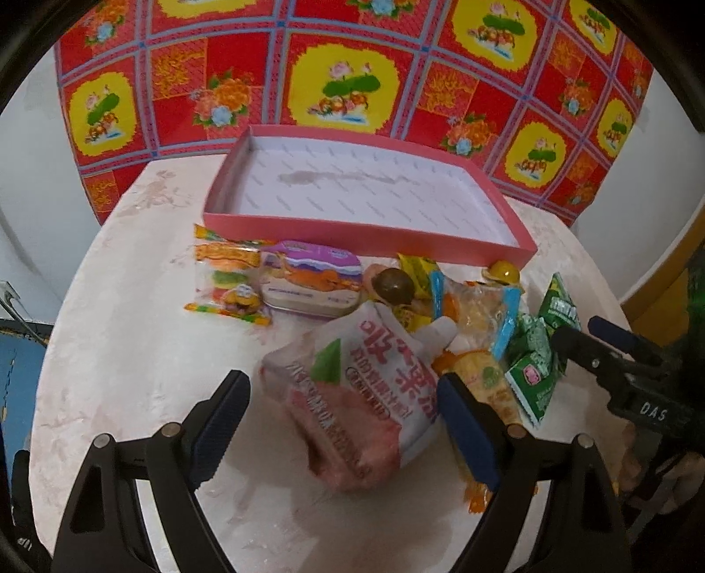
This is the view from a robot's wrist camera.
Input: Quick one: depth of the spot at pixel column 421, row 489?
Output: About 107 mm.
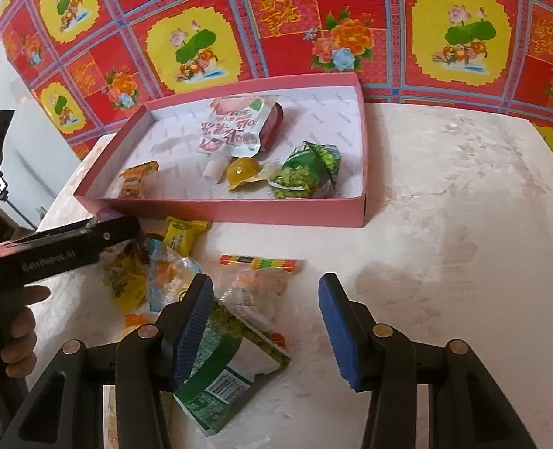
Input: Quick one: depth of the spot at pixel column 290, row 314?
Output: About 151 mm.
